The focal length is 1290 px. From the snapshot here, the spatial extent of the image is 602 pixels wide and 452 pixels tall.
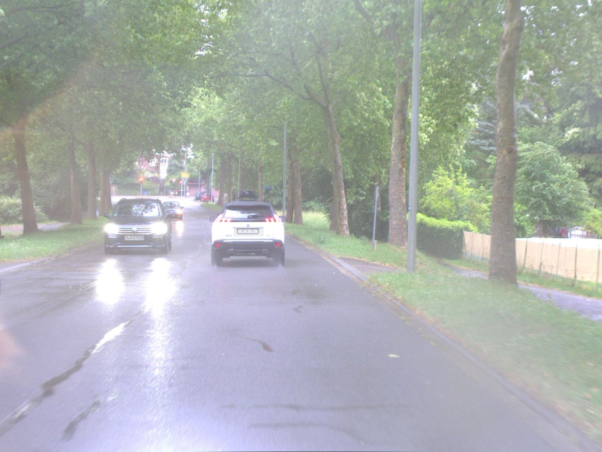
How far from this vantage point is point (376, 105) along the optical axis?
4894 cm

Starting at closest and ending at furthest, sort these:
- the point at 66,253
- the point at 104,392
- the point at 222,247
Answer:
1. the point at 104,392
2. the point at 222,247
3. the point at 66,253

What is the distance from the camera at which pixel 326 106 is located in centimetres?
5737

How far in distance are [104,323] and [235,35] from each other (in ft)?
123

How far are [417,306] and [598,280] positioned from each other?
28.5 m

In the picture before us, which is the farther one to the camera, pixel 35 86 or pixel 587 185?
pixel 587 185

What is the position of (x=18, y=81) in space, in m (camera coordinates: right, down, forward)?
(-10.62, -5.37, 48.44)

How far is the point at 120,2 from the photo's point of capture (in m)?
39.4

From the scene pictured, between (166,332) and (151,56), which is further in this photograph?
(151,56)

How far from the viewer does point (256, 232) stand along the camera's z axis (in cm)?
2976

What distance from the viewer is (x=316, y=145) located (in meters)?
72.6

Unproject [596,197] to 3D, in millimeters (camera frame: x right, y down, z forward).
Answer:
(16515, -1561, 71945)

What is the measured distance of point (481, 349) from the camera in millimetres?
13111

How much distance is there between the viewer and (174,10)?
4345 cm

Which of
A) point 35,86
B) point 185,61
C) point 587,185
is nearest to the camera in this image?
point 35,86

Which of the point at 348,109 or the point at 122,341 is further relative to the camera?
the point at 348,109

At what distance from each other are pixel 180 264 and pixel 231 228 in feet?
5.96

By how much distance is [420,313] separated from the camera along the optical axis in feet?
56.7

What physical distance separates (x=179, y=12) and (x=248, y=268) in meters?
16.0

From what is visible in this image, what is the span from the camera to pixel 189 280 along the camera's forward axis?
24.9 metres

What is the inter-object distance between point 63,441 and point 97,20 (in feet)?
112

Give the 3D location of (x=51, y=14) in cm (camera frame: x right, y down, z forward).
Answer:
(-857, -721, 4433)

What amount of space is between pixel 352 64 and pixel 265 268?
20765 mm
